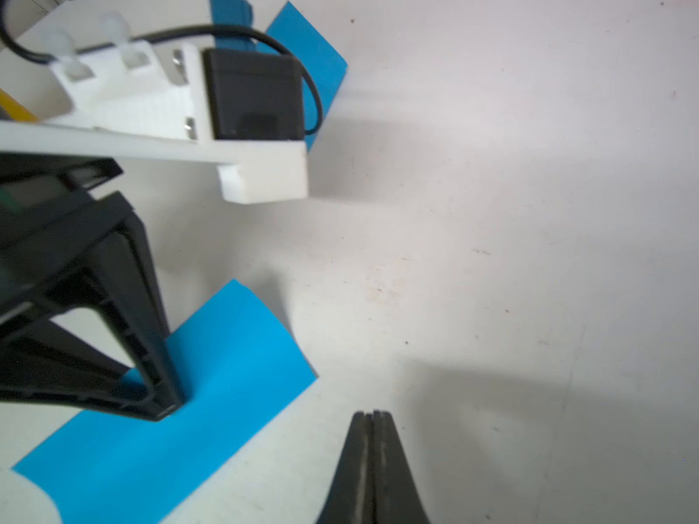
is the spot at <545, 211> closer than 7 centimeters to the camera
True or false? false
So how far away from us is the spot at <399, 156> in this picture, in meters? I'd say 0.181 meters.
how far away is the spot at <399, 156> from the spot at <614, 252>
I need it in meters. They're about 0.119 meters apart.
